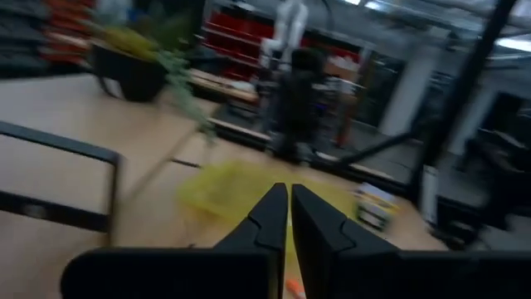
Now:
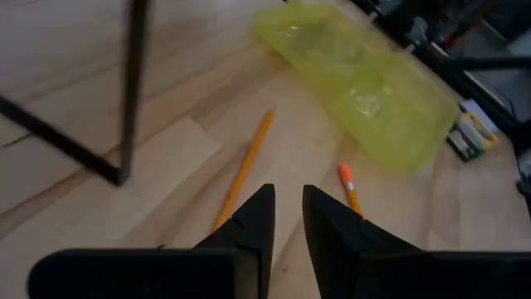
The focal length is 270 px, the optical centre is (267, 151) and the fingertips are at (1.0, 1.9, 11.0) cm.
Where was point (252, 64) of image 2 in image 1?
[188, 225]
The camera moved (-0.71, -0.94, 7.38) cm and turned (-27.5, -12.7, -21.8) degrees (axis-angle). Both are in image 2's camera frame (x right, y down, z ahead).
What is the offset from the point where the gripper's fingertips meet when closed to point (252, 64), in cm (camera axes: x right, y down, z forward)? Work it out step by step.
In image 1: (188, 225)
Lens distortion: small
With the camera's turn undone = (188, 225) rotated by (27.5, 12.7, 21.8) degrees = (253, 73)
Shift in y = 73 - 64 = 9 px, too small to triangulate
Depth ~ 32.4 cm
Right of the camera ~ -1.8 cm
Down from the camera ~ -10.6 cm
Offset = (right, down, depth) - fingertips = (-1.8, -10.6, 32.4) - (1.0, 1.9, 11.0) = (-2.8, -12.5, 21.4) cm
If I closed now, would that point be between the fingertips? no
